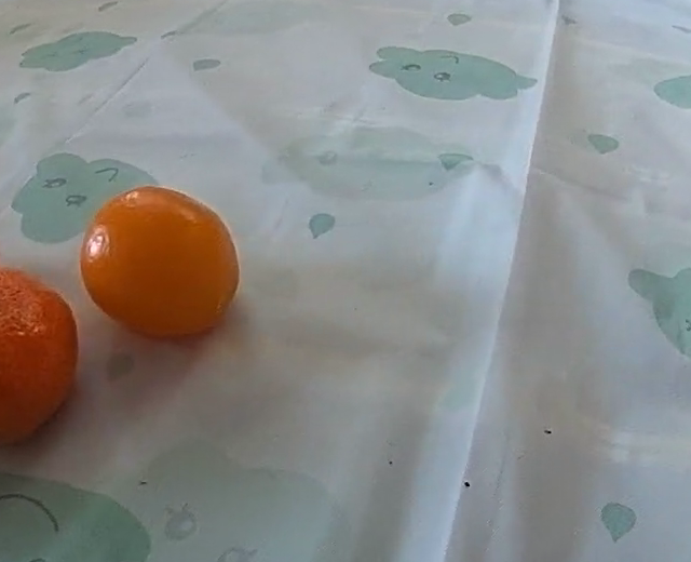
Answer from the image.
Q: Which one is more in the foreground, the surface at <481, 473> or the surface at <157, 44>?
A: I'd say the surface at <481, 473>.
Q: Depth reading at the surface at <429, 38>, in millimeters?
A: The depth is 284 mm.
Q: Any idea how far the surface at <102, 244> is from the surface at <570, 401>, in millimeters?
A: Close to 113 mm.
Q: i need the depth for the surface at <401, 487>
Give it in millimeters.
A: Depth: 128 mm.
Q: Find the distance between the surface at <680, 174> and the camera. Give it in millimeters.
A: That's 206 mm.
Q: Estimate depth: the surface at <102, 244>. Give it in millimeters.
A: 148 mm from the camera.
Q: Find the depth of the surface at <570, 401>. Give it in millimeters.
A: Around 141 mm.
